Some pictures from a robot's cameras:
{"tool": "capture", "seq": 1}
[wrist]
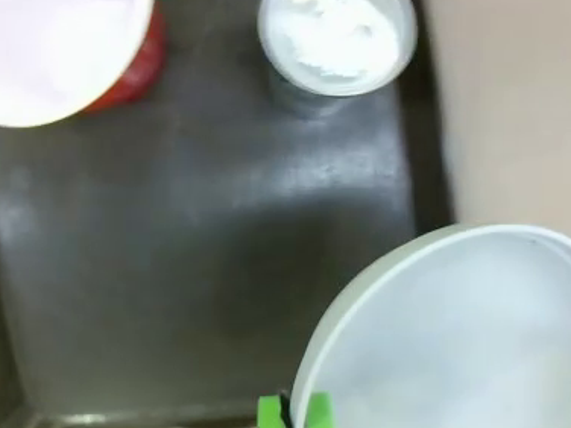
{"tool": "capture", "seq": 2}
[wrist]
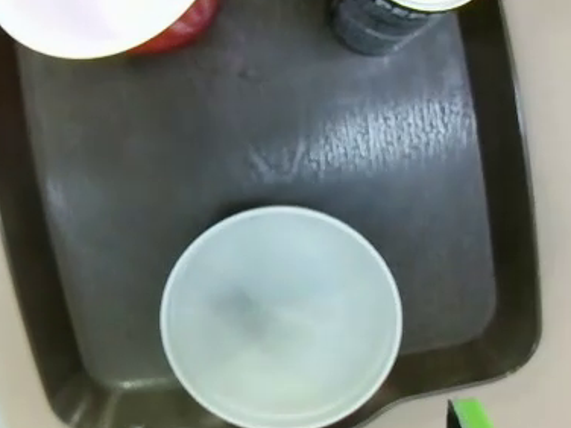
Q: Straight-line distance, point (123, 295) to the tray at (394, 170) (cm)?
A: 16.7 cm
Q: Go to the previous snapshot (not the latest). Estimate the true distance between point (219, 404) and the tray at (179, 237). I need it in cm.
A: 10.5 cm
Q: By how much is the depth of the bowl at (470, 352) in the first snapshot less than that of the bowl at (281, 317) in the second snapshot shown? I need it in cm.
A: 14.3 cm
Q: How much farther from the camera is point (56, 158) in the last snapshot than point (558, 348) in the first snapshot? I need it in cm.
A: 12.6 cm
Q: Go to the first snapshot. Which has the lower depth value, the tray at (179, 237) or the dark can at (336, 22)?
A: the dark can
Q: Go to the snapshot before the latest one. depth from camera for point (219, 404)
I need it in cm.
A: 31.6 cm
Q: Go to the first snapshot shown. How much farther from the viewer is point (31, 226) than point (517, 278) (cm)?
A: 13.9 cm
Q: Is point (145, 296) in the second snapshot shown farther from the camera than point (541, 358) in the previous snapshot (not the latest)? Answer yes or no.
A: yes
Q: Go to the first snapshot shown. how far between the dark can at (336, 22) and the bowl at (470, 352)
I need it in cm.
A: 12.0 cm
